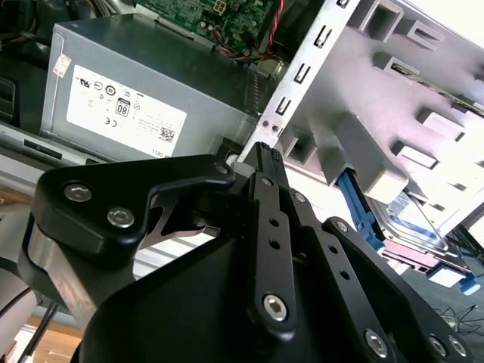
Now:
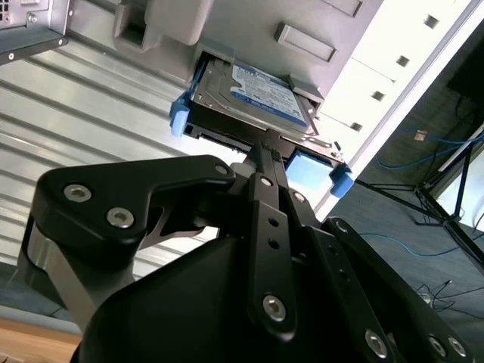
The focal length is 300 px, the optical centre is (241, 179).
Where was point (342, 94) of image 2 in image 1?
[433, 187]
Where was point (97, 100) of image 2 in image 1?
hidden
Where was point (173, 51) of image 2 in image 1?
[312, 157]
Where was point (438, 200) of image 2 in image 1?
[469, 230]
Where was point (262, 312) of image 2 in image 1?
on the gripper
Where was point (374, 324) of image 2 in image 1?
on the gripper
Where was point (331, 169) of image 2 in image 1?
[464, 277]
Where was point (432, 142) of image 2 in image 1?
hidden
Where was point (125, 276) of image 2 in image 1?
on the gripper
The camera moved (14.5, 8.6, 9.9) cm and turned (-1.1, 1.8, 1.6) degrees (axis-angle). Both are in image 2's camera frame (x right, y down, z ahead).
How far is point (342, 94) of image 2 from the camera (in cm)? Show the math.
In image 1: (433, 187)
Lens distortion: small
With the camera's turn undone = (433, 187) rotated by (1.1, -1.8, -1.6) degrees = (420, 176)
Disparity in y = 176 - 94 = 82 px
Pixels from centre = 176 - 179 = -3 px
Depth = (focal length · move down - pixels from centre · move ahead) / disparity = (300 · 8.6 - (-3) · 9.9) / 82 = (2580 - (-29.7)) / 82 = 2609.7 / 82 = 31.8 cm
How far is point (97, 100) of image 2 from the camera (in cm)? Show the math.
In image 1: hidden, so can't triangulate
Depth by eye ≈ 32.4 cm
